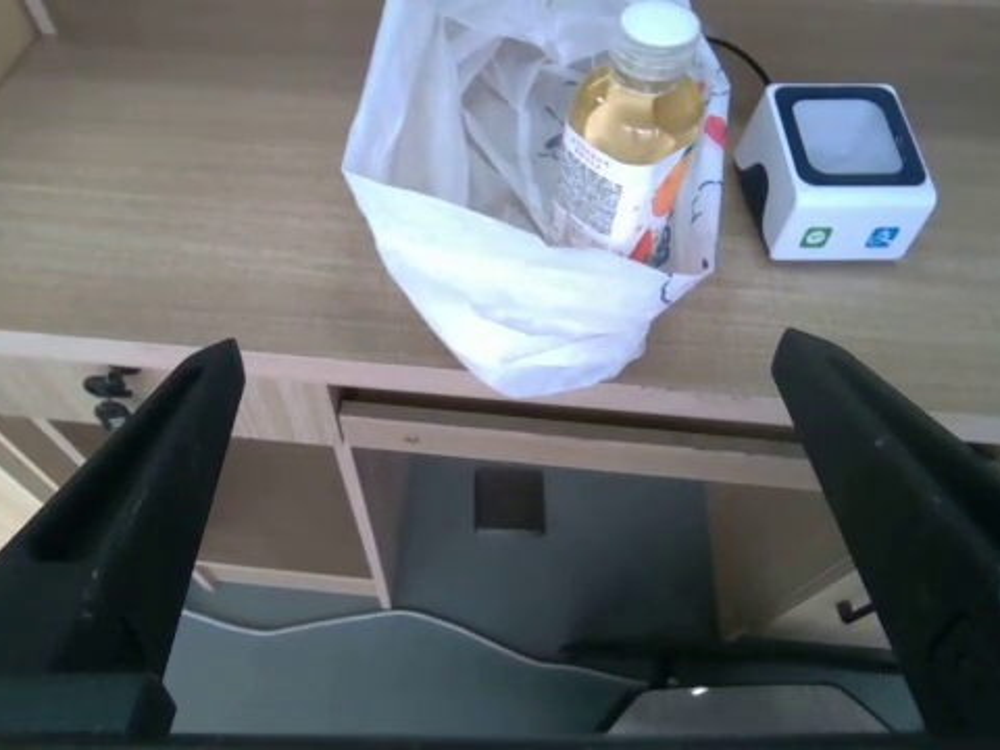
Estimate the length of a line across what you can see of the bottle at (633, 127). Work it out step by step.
True size ≈ 6.5 cm
Edges: (569, 111), (692, 143)
Size in the image = √((692 − 569)² + (143 − 111)²) = 127 px
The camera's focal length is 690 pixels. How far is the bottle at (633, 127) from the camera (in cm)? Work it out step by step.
Depth = focal length × true size / size in the image = 690 × 6.5 / 127 = 35.3 cm
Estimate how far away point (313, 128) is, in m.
0.55
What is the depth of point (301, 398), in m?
0.50
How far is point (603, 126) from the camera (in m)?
0.34
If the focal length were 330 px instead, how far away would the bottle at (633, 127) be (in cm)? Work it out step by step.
Depth = focal length × true size / size in the image = 330 × 6.5 / 127 = 16.9 cm
